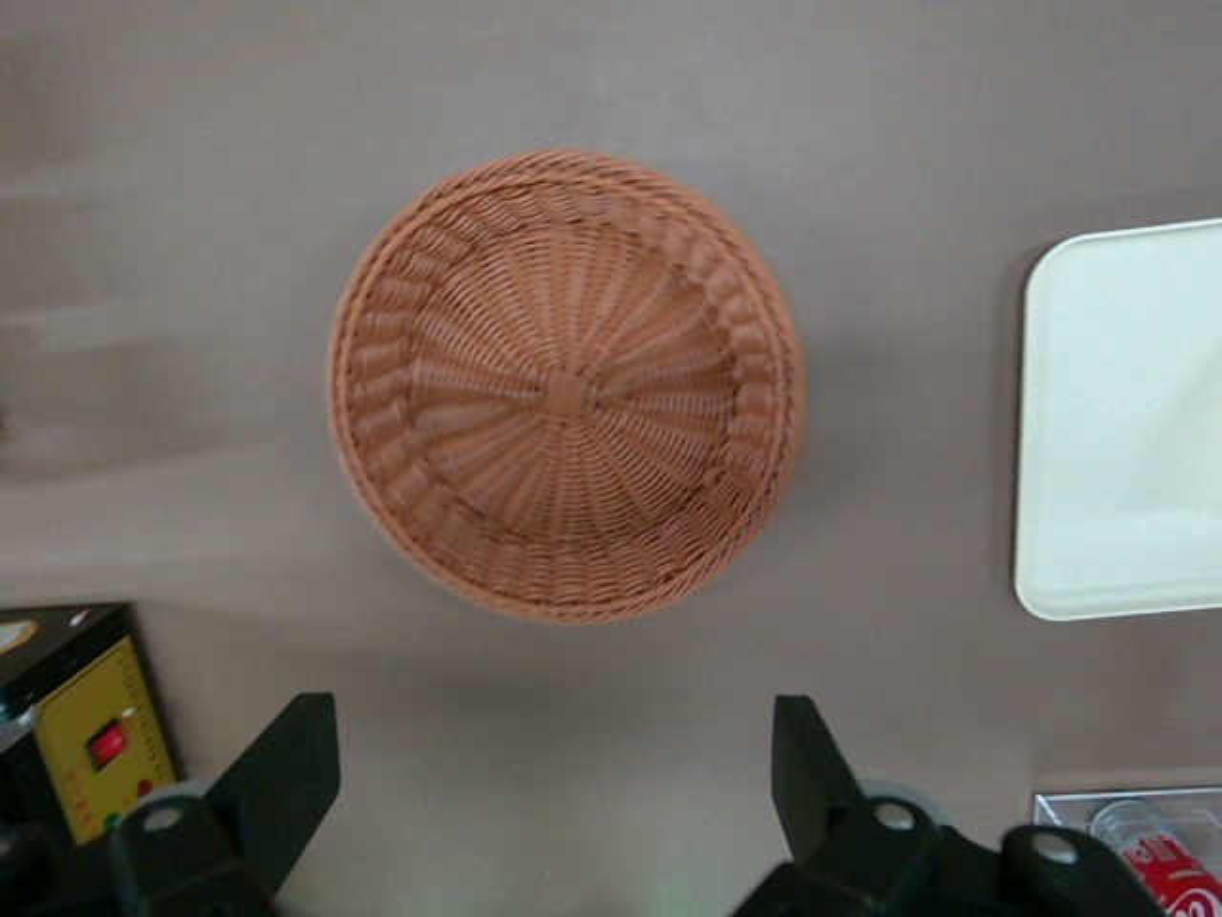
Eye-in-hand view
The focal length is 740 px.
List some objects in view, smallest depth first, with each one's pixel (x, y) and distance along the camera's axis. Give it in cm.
round wicker basket: [566, 386]; 49.3 cm
white plastic tray: [1119, 482]; 50.3 cm
black and yellow box: [84, 738]; 51.8 cm
red Coca-Cola bottle: [1131, 828]; 54.7 cm

